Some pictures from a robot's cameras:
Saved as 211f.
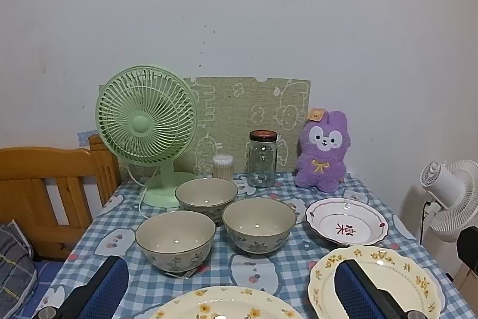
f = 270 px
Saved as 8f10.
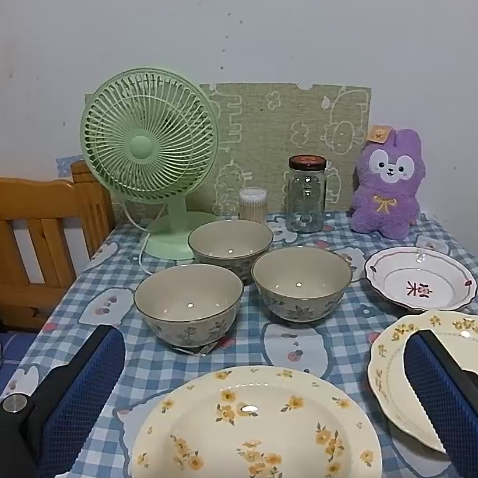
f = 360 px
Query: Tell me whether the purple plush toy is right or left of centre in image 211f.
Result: Right.
